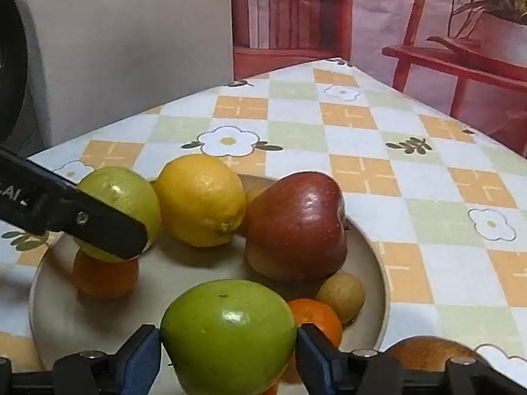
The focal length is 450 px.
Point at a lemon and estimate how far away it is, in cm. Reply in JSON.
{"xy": [199, 194], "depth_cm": 25.2}
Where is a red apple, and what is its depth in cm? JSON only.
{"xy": [296, 221], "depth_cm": 22.4}
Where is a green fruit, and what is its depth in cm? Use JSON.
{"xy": [226, 332], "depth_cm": 12.5}
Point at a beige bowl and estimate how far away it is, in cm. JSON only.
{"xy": [69, 321], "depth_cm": 23.4}
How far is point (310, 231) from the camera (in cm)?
22.2
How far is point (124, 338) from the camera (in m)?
0.23
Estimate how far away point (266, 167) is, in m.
0.36
